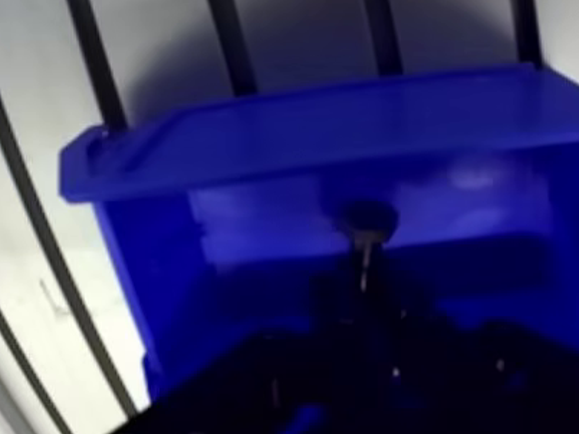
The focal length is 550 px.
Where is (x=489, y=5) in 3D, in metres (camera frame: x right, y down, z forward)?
(0.068, -0.071, 0.168)

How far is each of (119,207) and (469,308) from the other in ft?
0.430

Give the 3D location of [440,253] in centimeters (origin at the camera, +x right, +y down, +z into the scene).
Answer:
(5.8, 1.4, 20.5)

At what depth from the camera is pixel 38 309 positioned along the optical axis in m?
0.237

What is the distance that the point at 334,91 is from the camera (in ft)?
0.565

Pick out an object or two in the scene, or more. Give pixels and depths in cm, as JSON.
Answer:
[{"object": "bolt", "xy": [368, 222], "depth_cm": 16.1}, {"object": "bin", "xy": [377, 111], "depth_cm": 14.6}]

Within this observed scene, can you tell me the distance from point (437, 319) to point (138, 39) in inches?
5.25

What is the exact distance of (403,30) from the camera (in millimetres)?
174

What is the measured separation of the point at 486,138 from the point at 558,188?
3.43 inches

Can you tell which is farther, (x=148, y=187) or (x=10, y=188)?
(x=10, y=188)

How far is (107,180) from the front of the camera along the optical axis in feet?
0.436

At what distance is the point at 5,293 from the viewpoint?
0.235m

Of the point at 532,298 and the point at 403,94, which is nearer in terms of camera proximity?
the point at 403,94

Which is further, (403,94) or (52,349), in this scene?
(52,349)

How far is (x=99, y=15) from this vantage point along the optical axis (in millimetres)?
176

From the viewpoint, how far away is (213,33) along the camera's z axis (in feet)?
0.585

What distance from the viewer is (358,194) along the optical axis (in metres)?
0.198

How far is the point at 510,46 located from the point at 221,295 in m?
0.143
